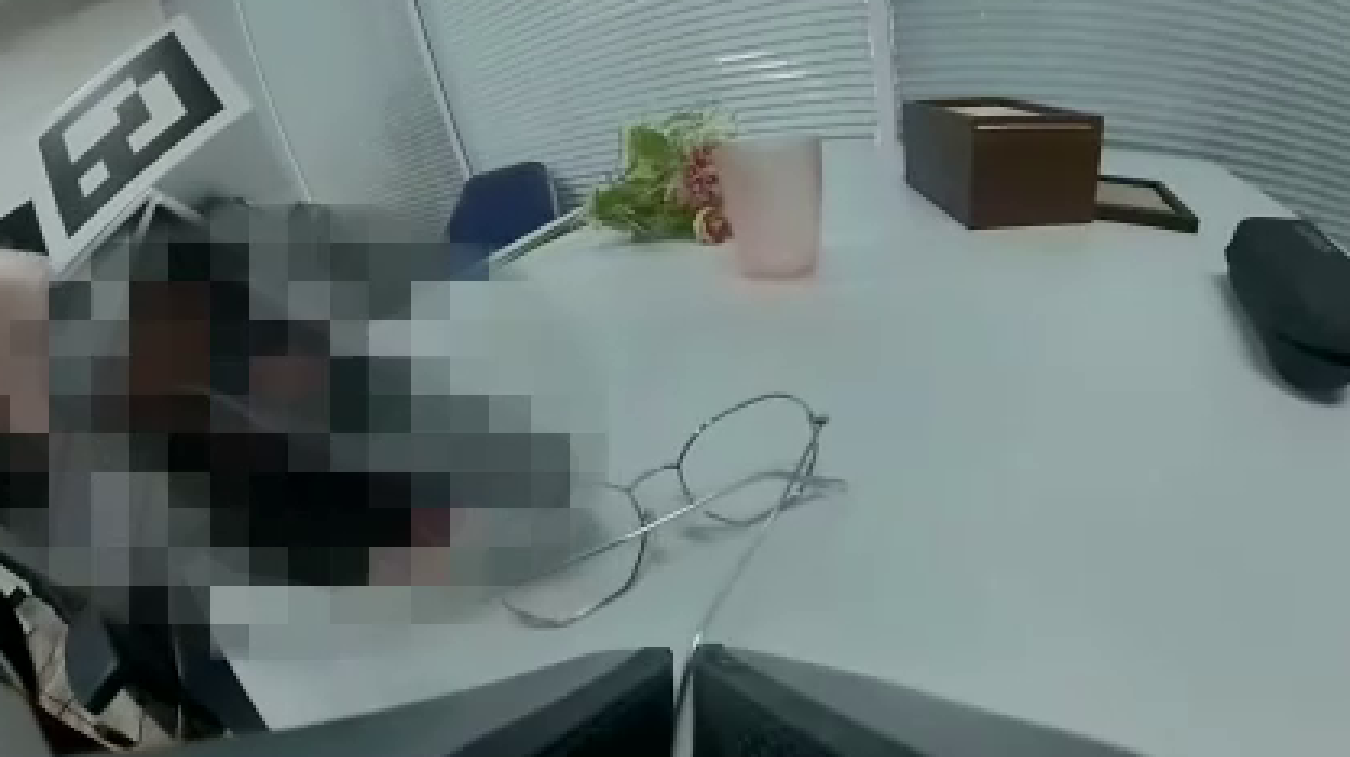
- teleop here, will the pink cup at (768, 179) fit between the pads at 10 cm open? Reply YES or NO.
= YES
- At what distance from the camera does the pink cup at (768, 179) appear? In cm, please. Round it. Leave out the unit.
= 30
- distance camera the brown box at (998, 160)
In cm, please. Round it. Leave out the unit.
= 34
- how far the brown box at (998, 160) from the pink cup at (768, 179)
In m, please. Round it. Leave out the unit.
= 0.21
